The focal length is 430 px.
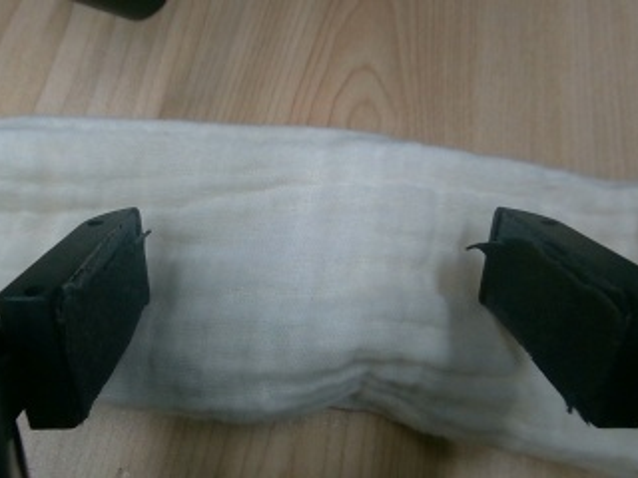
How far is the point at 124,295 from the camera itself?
2.90 inches

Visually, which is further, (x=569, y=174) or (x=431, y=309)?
(x=569, y=174)

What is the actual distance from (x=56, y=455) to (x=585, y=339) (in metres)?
0.109

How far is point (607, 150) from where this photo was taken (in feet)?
0.468

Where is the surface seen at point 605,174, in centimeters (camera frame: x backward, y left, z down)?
(-13.9, -8.7, -2.0)

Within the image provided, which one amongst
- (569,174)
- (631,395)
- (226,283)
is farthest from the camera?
(569,174)

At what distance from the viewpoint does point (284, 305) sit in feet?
0.284

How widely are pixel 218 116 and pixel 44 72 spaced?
56 millimetres

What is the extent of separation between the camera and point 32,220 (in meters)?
0.089

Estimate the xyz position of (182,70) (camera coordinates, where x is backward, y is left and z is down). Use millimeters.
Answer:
(-133, 43, -53)

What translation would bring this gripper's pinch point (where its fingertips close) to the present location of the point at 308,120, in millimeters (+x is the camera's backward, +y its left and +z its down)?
(-20, 4, -38)

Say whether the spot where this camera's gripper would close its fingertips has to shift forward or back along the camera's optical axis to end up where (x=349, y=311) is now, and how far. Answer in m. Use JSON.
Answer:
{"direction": "back", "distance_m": 0.024}

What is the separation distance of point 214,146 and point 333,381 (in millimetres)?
57

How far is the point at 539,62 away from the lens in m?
0.152

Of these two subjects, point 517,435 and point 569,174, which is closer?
point 517,435

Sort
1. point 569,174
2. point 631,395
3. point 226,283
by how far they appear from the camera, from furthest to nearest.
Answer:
point 569,174 > point 226,283 > point 631,395

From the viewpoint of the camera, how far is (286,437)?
0.336ft

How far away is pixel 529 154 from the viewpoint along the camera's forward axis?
138 millimetres

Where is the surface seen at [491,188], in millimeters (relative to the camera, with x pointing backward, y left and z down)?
(-114, -43, -13)

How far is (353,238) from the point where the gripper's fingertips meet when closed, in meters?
0.019

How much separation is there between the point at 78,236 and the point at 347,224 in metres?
0.053

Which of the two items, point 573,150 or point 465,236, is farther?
point 573,150

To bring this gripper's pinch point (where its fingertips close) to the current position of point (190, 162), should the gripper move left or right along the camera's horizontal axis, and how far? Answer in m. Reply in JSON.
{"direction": "left", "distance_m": 0.030}

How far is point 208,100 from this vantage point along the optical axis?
5.13 inches

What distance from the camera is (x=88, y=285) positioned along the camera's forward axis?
61mm
